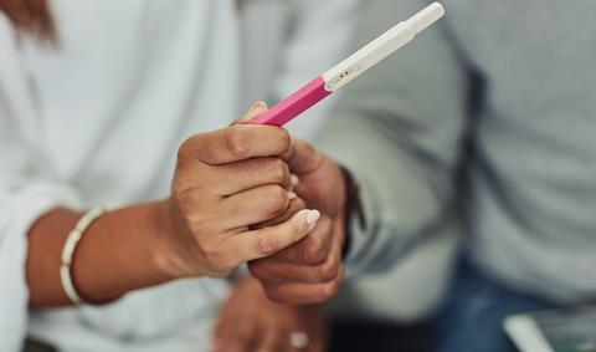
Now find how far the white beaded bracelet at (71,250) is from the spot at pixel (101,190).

154 millimetres

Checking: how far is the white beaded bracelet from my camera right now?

998 millimetres

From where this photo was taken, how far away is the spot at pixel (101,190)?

1147 millimetres

